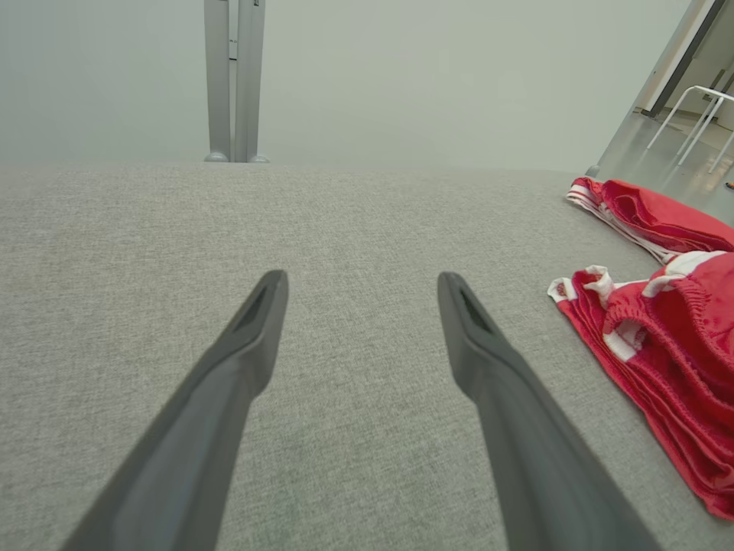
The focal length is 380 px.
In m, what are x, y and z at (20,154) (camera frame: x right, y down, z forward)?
(-0.508, -0.177, 0.503)

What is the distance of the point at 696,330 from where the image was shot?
211 mm

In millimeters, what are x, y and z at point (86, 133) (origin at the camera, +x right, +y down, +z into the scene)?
(-419, -212, 522)

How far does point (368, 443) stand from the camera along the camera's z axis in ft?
0.522

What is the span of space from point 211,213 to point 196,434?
0.740 feet

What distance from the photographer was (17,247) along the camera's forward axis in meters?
0.195

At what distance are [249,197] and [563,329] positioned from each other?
24.3cm

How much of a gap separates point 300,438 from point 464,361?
97 mm

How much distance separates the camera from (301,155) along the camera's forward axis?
0.671 metres

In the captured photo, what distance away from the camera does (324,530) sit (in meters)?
0.133

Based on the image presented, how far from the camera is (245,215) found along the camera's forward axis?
266 mm

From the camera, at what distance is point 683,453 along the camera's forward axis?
0.192 meters

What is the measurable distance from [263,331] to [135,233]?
0.633 feet

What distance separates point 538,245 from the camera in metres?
0.324

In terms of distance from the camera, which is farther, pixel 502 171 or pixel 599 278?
pixel 502 171

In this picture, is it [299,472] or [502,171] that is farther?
[502,171]

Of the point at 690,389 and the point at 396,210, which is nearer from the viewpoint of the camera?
the point at 690,389

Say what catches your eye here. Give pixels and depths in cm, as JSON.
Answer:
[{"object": "gathered elastic waistband", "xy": [726, 383], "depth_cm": 19.7}]
